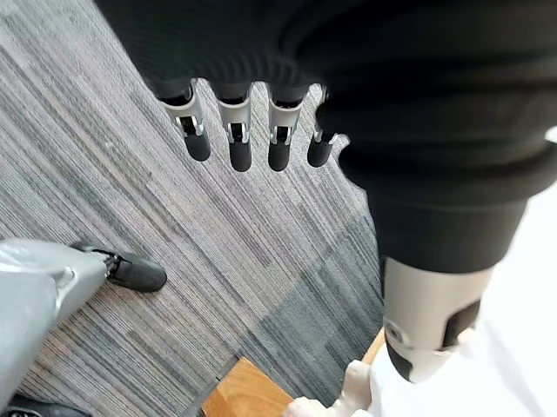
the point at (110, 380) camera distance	56.5 centimeters
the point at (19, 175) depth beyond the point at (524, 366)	22.1 centimeters
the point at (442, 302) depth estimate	7.4 centimeters
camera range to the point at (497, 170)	5.2 centimeters
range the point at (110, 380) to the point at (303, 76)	71.4 centimeters
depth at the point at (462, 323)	7.9 centimeters
